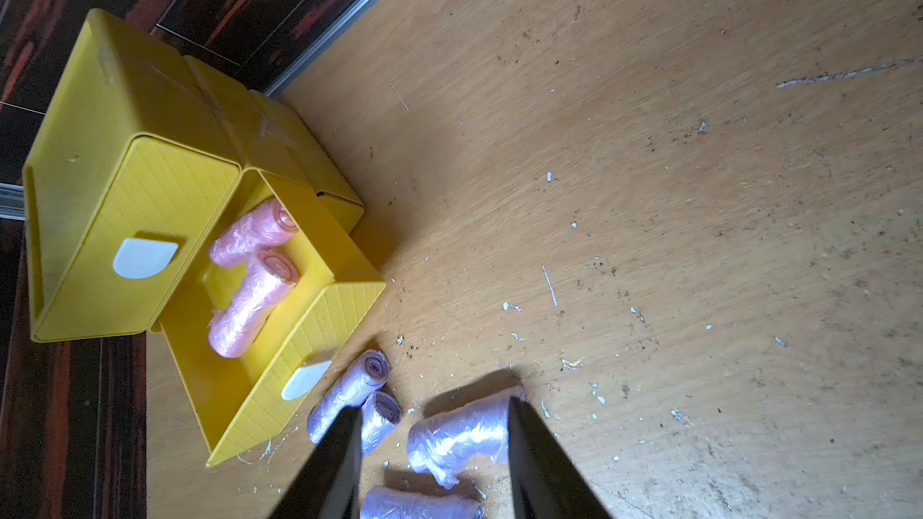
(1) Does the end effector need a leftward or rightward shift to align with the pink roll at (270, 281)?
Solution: left
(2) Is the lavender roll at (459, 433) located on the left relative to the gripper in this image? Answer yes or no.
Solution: no
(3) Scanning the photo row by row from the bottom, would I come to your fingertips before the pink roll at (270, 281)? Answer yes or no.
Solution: yes
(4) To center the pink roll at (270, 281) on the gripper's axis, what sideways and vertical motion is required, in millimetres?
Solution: 139 left / 93 down
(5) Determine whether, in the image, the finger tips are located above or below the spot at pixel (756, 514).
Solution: above
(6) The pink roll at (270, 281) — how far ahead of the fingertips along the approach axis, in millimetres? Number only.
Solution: 192
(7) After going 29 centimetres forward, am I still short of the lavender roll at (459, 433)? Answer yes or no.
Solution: no
